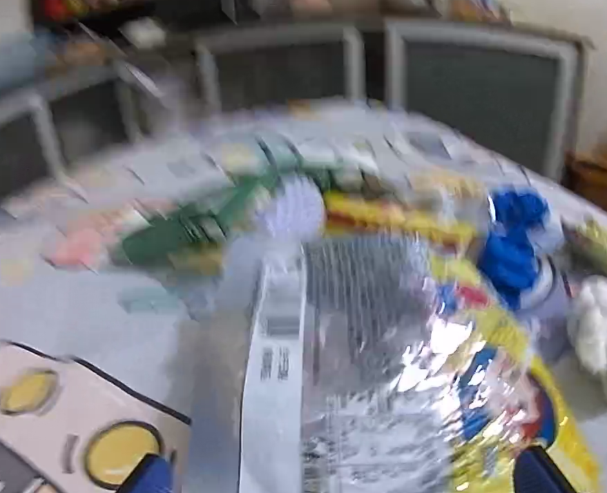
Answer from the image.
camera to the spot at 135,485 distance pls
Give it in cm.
8.4 centimetres
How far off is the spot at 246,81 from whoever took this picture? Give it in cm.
154.7 centimetres
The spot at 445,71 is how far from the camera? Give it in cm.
127.8 centimetres
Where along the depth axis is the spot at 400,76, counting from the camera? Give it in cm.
133.5 centimetres
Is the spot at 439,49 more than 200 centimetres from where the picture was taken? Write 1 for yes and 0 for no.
0
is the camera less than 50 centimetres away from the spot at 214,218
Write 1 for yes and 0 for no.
1
